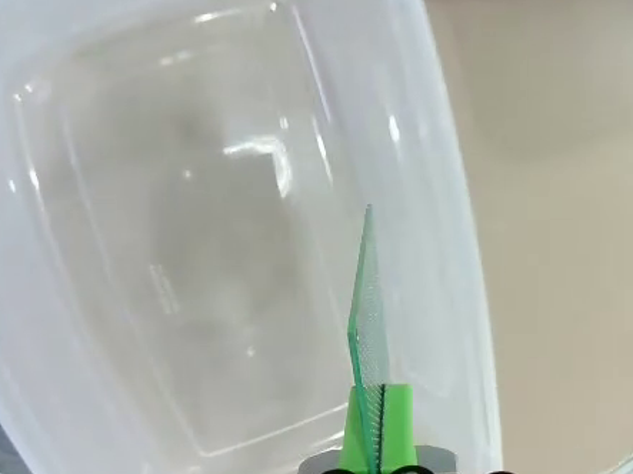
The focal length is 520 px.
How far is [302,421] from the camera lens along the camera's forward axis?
0.327 meters

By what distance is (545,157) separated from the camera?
1.075ft

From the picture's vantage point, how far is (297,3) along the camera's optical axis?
0.271 m

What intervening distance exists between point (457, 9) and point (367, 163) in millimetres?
114

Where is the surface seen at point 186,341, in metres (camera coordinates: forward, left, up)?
(0.298, 0.078, -0.061)

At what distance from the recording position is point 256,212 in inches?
11.47

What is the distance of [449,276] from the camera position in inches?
12.96

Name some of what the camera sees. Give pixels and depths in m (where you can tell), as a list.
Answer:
- PCB (367, 310)
- box (83, 110): 0.257 m

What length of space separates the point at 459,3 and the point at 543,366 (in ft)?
0.898

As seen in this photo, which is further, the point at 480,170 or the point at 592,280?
the point at 592,280

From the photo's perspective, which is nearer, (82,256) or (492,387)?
(82,256)

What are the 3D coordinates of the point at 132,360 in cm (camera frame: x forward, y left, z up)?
(29.2, 11.2, -7.2)

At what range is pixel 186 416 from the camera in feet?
1.009

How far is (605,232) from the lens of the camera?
35.4cm

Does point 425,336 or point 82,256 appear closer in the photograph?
point 82,256

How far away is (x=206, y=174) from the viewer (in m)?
0.280

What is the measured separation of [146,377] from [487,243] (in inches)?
9.25

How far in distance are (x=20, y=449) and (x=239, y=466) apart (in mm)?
152
